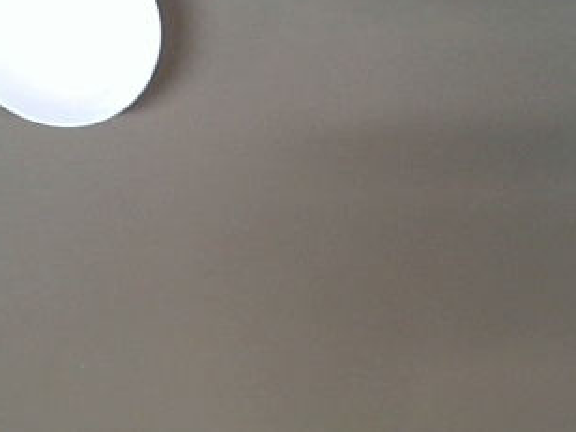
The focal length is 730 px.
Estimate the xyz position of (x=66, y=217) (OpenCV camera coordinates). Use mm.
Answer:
(-154, 1, 505)

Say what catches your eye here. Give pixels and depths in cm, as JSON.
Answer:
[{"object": "pink bowl", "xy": [55, 17], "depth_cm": 44.6}]

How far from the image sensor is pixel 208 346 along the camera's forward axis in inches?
21.50

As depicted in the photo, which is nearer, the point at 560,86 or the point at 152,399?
the point at 560,86

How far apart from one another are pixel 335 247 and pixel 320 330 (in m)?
0.069

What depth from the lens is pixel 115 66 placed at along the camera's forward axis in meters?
0.450

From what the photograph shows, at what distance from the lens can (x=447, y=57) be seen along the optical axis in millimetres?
462

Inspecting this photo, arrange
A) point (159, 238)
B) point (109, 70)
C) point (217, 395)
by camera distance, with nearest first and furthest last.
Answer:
point (109, 70) → point (159, 238) → point (217, 395)

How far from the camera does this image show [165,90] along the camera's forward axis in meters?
0.472

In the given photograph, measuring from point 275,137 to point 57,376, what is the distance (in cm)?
25.5

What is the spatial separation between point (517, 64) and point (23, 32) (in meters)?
0.310

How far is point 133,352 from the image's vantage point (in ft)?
1.796

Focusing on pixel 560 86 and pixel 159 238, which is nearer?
pixel 560 86

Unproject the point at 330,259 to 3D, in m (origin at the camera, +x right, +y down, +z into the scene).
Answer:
(0.030, 0.031, 0.517)

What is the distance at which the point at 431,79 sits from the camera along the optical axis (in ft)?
1.535

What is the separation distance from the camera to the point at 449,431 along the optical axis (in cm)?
57.8

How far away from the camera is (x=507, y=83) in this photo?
46.9 cm

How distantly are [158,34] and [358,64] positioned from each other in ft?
0.415
